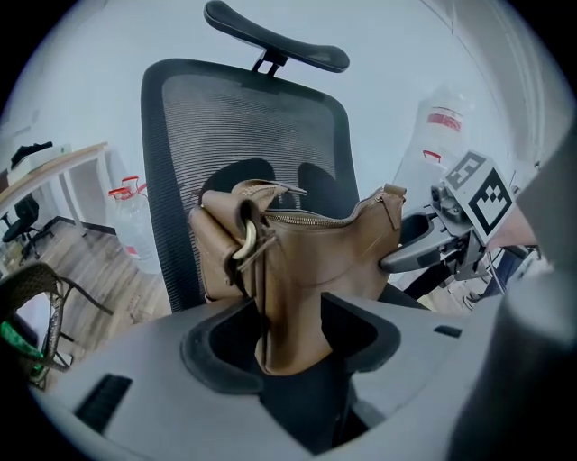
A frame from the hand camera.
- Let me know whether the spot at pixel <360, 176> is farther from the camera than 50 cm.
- Yes
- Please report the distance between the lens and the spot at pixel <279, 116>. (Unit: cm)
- Somewhere near 24.5 cm.
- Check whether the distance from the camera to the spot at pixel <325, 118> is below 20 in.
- Yes
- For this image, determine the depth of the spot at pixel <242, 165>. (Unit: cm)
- The camera is 19.5 cm from the spot at pixel <242, 165>.
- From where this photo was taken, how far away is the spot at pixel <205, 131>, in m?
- Roughly 0.170 m from the viewpoint.
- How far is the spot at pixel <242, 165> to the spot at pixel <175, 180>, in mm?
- Roughly 101 mm in a straight line.
